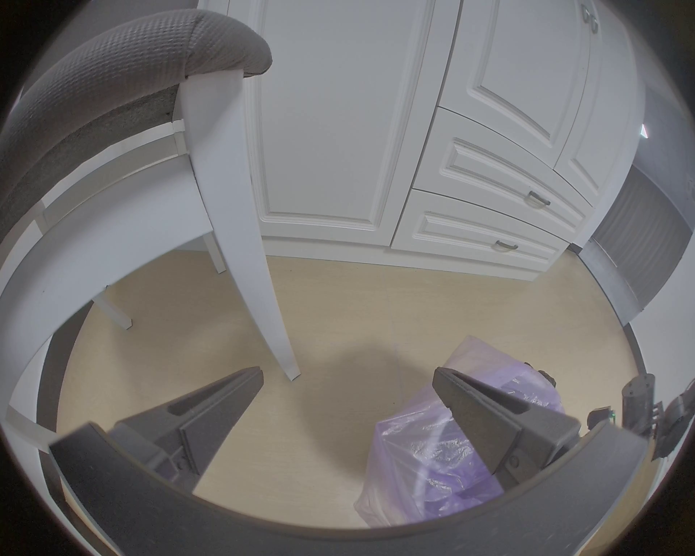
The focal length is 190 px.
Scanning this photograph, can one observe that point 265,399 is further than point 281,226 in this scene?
No

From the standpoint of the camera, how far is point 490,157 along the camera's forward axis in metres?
0.311

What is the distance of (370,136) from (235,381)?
0.413 m

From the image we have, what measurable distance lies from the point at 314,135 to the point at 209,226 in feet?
1.113

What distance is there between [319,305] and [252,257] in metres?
0.370

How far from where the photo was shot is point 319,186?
0.390 m

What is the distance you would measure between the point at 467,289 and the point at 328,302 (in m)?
0.476

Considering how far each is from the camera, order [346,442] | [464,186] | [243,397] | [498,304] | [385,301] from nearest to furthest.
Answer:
[243,397]
[346,442]
[464,186]
[385,301]
[498,304]

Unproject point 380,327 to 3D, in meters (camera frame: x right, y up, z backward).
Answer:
(0.082, -0.120, -0.449)

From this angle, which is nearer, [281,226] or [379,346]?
[379,346]

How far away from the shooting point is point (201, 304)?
412mm

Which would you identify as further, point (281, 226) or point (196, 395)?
point (281, 226)

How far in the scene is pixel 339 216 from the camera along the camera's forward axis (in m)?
0.451

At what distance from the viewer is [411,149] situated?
0.324 m

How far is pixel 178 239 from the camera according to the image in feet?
0.228

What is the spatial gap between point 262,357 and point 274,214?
1.115ft

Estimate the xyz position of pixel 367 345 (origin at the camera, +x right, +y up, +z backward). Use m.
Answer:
(0.047, -0.153, -0.414)

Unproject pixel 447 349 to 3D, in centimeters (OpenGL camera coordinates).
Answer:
(25.7, -18.1, -42.4)

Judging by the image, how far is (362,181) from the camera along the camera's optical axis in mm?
382

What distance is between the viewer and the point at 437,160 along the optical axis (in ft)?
1.100

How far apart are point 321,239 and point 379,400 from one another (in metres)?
0.413

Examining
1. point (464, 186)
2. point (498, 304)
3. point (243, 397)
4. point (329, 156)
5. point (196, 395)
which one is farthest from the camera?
point (498, 304)

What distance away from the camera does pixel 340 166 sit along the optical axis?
35.7 centimetres
